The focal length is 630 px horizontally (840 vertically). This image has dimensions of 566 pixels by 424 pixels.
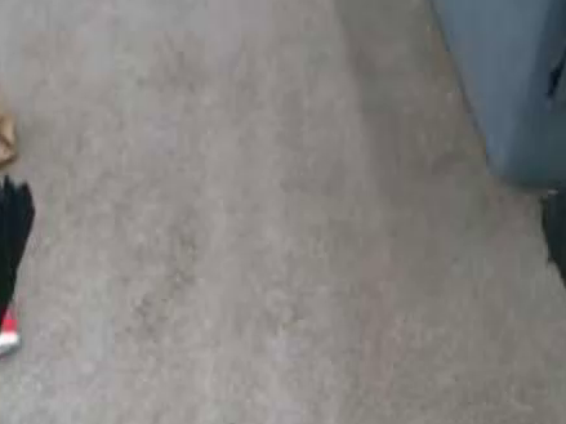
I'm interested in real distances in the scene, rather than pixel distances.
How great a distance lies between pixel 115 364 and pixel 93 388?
0.071ft

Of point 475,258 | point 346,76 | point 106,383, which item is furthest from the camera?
point 346,76

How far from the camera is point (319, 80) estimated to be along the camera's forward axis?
680 mm

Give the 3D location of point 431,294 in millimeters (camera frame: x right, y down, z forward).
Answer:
(121, 51, 524)

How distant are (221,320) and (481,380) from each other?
201 mm

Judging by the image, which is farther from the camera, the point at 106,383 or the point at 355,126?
the point at 355,126

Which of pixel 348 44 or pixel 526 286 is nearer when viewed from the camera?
pixel 526 286

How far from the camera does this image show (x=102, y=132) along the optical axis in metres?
0.619

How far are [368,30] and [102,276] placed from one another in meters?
0.388

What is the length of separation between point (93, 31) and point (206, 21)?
13.3 centimetres

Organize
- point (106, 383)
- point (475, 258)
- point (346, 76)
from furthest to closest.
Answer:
point (346, 76) → point (475, 258) → point (106, 383)

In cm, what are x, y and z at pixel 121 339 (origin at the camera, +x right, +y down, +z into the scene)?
(-12.6, 7.5, 48.4)

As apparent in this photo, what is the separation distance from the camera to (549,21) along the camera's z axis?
491mm

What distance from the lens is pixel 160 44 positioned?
2.328ft

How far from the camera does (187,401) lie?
457 mm

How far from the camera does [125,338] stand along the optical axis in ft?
1.588

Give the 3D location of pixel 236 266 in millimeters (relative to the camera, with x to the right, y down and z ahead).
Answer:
(-40, 34, 532)

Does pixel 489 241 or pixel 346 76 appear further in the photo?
pixel 346 76

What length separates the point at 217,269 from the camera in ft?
1.729

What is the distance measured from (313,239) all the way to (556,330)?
0.657 feet

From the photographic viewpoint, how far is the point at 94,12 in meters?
0.743

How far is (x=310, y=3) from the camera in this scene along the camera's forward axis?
77.0 centimetres

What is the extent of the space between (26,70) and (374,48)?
0.388 metres
